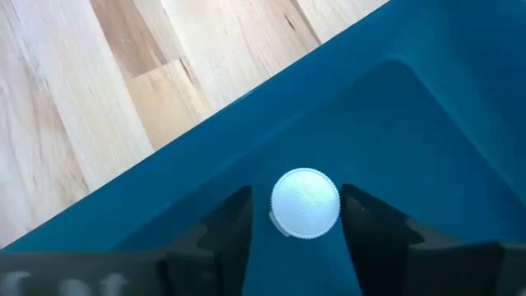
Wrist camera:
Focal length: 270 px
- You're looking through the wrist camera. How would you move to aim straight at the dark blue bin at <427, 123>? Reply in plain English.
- Move the gripper 4.0 inches to the right and 0.3 inches up.
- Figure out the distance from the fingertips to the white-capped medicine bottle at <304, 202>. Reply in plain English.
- Approximately 0.3 inches.
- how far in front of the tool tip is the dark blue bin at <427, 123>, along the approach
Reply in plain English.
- The dark blue bin at <427, 123> is 3.3 inches ahead.
